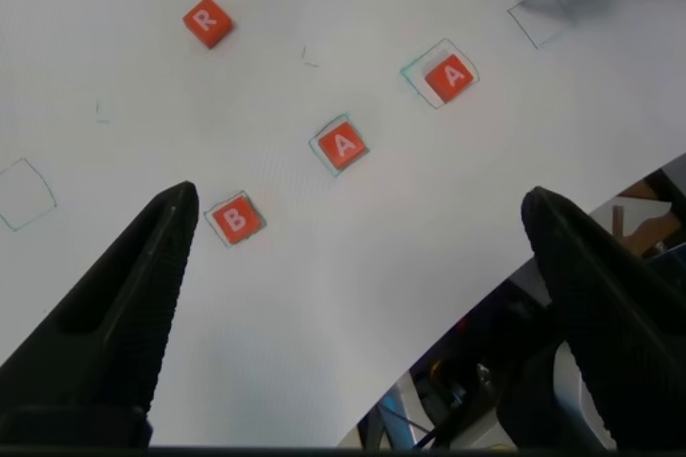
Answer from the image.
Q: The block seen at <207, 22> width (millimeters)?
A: approx. 33 mm
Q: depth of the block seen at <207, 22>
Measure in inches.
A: approx. 14.4 in
